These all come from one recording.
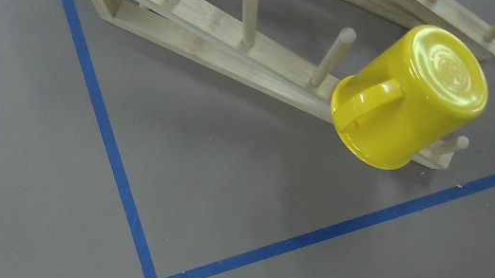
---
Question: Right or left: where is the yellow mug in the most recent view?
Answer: right

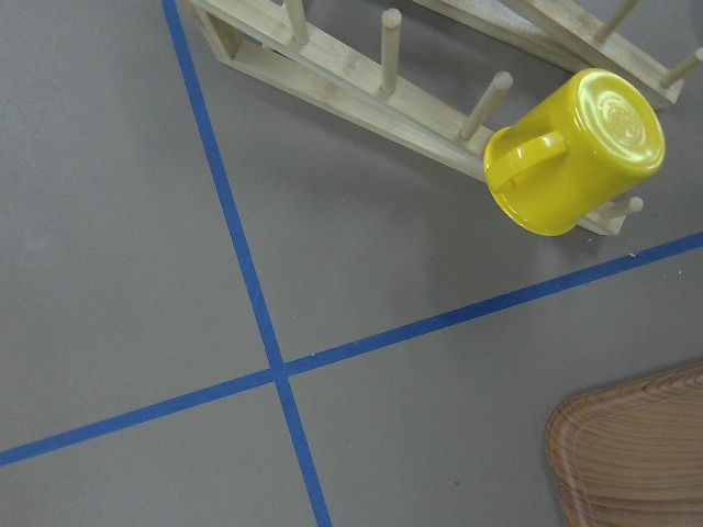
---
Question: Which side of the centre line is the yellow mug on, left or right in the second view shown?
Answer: right

